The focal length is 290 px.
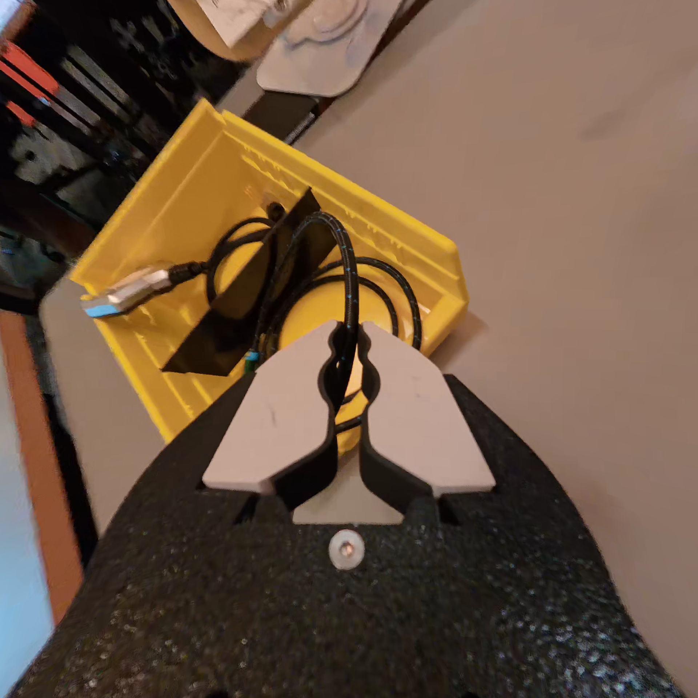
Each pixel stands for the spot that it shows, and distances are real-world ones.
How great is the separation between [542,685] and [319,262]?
0.985ft

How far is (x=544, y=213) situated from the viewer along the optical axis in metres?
0.244

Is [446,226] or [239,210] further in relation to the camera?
[239,210]

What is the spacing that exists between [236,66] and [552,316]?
2.037 meters

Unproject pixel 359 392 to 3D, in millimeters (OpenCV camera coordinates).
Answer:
(8, 33, 222)

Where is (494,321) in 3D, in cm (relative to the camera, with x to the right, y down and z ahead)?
(11.9, -2.2, 23.9)

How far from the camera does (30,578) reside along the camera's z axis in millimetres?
297

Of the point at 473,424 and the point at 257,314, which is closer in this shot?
the point at 473,424

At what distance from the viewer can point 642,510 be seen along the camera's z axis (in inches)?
7.26

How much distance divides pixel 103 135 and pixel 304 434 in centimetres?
287.6

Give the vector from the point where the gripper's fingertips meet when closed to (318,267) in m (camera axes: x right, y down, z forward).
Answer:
(-0.031, -0.074, 0.163)

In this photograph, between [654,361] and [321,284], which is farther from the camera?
[321,284]

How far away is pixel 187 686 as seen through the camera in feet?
0.120

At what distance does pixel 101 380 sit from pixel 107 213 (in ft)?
6.260

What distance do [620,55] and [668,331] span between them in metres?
0.243

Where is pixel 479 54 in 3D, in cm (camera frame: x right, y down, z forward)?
(13.3, -30.0, 29.8)

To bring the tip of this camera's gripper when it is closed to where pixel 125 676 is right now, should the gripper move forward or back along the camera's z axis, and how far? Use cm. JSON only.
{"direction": "back", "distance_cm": 10.6}

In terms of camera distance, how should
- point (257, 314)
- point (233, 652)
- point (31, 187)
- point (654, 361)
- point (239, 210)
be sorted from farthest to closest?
point (31, 187) > point (239, 210) > point (257, 314) > point (654, 361) > point (233, 652)

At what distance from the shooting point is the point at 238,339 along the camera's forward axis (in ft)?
0.948

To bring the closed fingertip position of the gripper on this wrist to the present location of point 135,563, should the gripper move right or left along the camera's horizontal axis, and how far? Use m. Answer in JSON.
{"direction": "left", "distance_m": 0.036}

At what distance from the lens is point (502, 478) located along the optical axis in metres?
0.064

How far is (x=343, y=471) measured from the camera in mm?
256

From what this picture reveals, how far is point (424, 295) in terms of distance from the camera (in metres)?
0.239

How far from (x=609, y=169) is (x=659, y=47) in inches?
4.47

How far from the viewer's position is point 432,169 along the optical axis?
0.949 ft

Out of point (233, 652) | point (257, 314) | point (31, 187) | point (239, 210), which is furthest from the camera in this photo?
point (31, 187)

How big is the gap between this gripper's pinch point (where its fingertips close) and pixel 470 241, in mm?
182
